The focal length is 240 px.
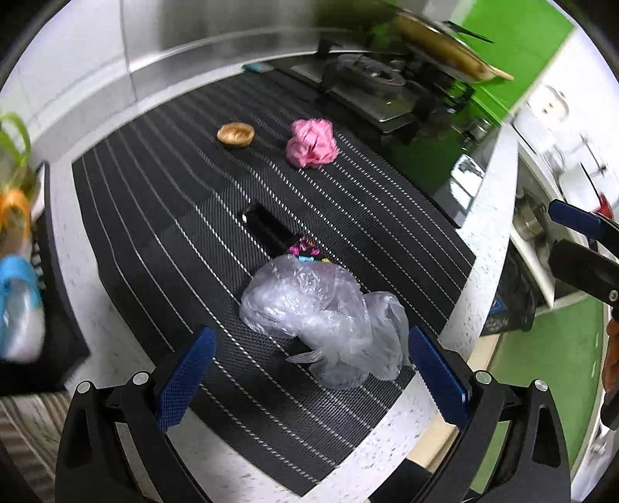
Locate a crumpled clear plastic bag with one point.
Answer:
(321,317)

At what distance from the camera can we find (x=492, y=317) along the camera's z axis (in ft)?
2.972

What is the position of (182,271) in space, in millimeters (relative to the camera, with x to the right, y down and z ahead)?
(-96, 6, 159)

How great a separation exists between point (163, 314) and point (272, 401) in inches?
3.85

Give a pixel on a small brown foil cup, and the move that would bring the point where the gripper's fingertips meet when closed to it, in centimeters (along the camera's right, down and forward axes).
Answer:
[235, 134], offset (-7.6, -16.2, 7.5)

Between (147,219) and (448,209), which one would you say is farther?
(448,209)

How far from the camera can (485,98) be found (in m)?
0.561

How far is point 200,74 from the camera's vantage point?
26.5 cm

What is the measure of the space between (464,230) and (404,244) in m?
0.105

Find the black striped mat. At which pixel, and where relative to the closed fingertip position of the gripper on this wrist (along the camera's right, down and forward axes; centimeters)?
(155, 216), offset (-13.2, -7.4, 3.8)

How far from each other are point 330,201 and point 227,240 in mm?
97

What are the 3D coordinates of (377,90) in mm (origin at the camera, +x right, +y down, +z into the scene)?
(100, -261, 284)

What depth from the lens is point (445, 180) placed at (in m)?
0.263

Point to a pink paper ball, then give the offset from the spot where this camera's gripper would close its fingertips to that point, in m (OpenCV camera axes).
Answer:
[312, 142], offset (0.000, -0.138, 0.057)

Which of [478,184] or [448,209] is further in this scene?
[478,184]

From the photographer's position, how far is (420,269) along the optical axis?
0.678ft

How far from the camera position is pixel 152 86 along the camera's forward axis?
0.220m

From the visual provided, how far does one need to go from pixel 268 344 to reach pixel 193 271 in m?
0.076

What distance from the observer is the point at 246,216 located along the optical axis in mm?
185

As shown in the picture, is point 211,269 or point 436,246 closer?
point 211,269

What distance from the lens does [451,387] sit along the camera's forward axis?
0.213 feet
